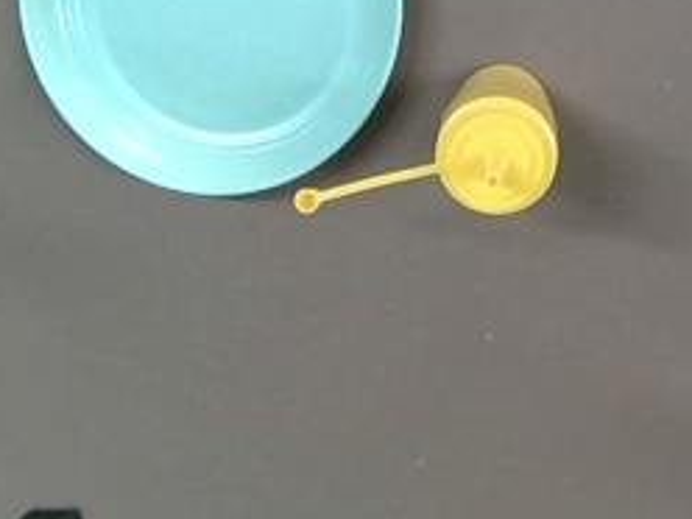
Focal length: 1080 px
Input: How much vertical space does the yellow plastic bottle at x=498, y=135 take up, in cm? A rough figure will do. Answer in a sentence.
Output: The yellow plastic bottle at x=498, y=135 rises 14 centimeters from the tabletop.
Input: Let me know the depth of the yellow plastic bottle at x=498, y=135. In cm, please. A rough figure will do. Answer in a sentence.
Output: The camera depth at the yellow plastic bottle at x=498, y=135 is 42 centimeters.
